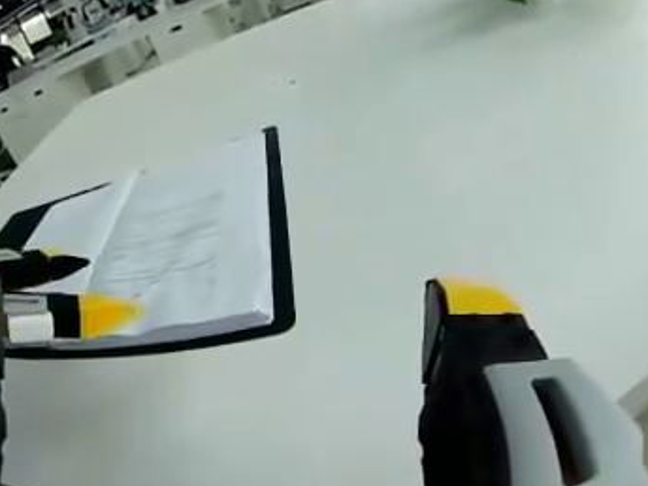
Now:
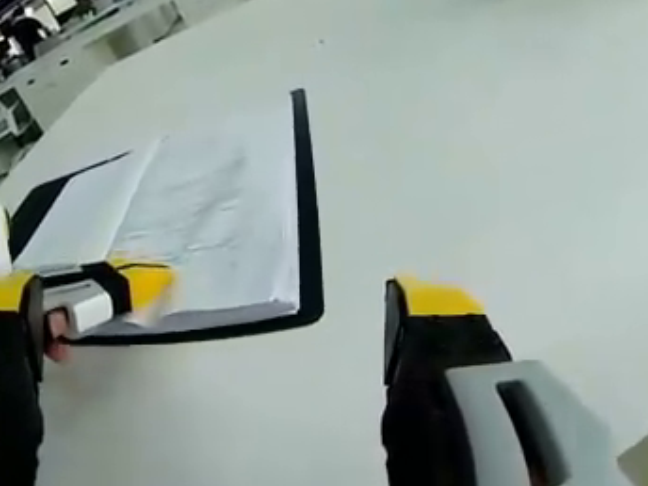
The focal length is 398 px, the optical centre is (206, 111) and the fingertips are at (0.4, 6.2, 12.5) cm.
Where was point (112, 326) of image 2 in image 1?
[99, 339]
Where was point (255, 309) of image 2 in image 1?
[231, 321]
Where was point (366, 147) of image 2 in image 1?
[333, 179]
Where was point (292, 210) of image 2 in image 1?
[265, 233]
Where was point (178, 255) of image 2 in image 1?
[158, 273]
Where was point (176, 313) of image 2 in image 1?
[158, 327]
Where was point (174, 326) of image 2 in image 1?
[156, 338]
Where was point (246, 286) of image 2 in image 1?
[224, 300]
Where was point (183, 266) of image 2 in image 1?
[164, 283]
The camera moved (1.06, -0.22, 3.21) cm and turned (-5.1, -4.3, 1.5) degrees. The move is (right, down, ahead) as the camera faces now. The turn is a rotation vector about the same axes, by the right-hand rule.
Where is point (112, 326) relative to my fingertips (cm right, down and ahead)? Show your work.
Same point in image 1: (99, 339)
Lens distortion: too large to triangulate
Depth by eye ≈ 27.0 cm
Right of the camera ≈ -7.3 cm
Down from the camera ≈ 16.7 cm
From the fingertips = (right, down, depth) - fingertips = (-7.3, 16.7, 27.0) - (0.4, 6.2, 12.5) = (-7.7, 10.5, 14.5) cm
Would closing now pinch that exact spot? no
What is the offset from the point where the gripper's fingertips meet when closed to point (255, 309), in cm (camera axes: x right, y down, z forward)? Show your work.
Same point in image 1: (231, 321)
Lens distortion: too large to triangulate
Depth by eye ≈ 22.8 cm
Right of the camera ≈ 3.1 cm
Down from the camera ≈ 12.5 cm
From the fingertips = (right, down, depth) - fingertips = (3.1, 12.5, 22.8) - (0.4, 6.2, 12.5) = (2.7, 6.3, 10.3) cm
Would closing now pinch that exact spot? no
